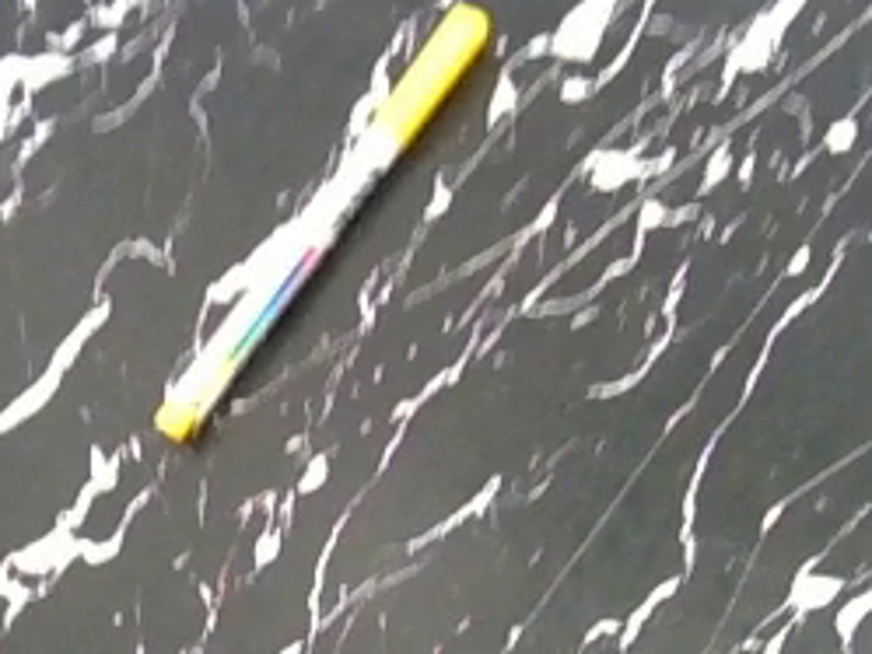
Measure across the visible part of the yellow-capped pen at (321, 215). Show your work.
Actual span ~ 14.4 cm
Edges: (162, 428), (476, 8)
Span in pixels = sqrt((476 - 162)**2 + (428 - 8)**2) = 524 px
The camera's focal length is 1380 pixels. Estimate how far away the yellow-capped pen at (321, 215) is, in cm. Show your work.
Depth = focal length * actual span / span in pixels = 1380 * 14.4 / 524 = 37.9 cm
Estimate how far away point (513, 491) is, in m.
0.33
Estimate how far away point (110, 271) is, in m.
0.40
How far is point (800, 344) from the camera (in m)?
0.32
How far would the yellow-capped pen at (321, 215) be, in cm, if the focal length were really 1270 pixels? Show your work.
Depth = focal length * actual span / span in pixels = 1270 * 14.4 / 524 = 34.9 cm
